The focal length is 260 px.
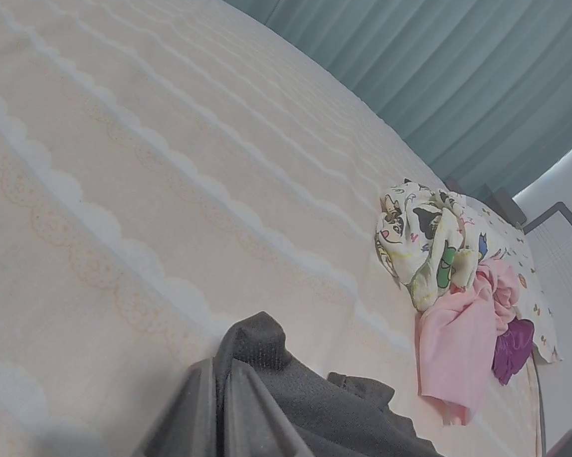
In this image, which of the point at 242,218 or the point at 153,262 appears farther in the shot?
the point at 242,218

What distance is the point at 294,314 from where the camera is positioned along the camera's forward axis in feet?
0.498

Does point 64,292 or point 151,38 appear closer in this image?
point 64,292

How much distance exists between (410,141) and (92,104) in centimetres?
157.2

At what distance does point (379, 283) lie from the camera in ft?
0.786

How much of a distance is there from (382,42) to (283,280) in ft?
4.856

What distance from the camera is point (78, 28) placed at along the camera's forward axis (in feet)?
0.584

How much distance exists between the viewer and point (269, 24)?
121.1cm

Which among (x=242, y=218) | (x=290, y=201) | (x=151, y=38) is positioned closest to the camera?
(x=242, y=218)

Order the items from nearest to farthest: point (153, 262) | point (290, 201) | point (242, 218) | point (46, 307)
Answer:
point (46, 307)
point (153, 262)
point (242, 218)
point (290, 201)

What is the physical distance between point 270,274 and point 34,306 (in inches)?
4.90

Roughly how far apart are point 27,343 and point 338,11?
5.260 feet

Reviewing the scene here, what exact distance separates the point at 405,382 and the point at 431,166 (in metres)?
1.543

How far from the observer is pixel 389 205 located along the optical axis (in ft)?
1.132

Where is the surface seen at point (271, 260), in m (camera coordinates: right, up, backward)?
(-0.009, -0.020, -0.164)

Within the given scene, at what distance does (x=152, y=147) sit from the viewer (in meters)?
0.152

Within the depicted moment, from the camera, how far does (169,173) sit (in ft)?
0.491

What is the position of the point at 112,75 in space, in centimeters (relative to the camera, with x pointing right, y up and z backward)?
(-14.0, 13.6, -16.8)

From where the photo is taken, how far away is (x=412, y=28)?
1.076m

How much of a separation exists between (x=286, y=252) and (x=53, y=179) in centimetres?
14.8

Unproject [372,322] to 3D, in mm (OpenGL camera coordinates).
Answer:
(70, -73, -199)

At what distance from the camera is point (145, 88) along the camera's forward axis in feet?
0.608
